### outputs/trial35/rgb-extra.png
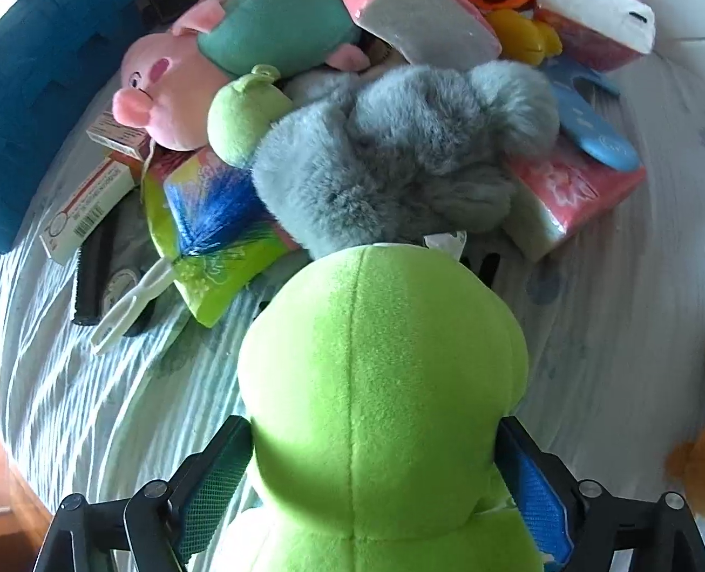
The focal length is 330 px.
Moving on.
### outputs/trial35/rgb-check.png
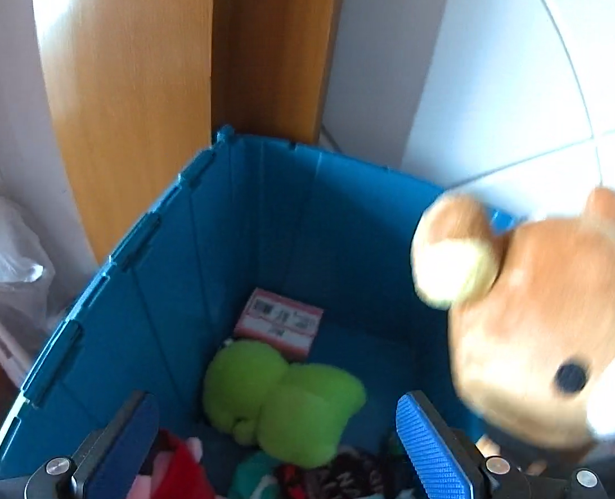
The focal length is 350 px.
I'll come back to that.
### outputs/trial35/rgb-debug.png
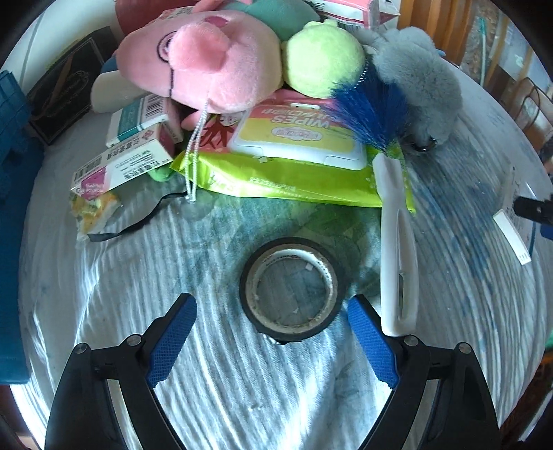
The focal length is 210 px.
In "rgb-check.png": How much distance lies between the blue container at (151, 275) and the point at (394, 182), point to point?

28.9 centimetres.

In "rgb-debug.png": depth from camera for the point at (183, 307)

9.6 centimetres.

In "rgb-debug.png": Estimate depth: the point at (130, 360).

5.5 centimetres.

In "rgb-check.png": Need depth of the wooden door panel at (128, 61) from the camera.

35.1 centimetres.

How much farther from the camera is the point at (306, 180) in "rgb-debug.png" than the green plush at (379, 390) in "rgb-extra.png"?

4.3 centimetres.

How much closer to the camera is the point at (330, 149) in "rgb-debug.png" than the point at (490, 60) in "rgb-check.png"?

25.1 centimetres.

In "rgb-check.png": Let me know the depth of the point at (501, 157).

46.9 centimetres.

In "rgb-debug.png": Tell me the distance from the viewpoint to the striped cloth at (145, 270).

14.8 centimetres.

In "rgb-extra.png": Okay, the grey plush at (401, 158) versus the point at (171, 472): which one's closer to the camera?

The grey plush at (401, 158).

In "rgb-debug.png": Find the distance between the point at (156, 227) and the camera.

16.2 centimetres.

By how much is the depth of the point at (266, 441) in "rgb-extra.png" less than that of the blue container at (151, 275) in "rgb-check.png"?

17.0 centimetres.

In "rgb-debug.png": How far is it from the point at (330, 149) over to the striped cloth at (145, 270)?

16.6 centimetres.

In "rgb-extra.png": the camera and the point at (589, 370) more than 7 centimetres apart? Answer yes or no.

Yes.

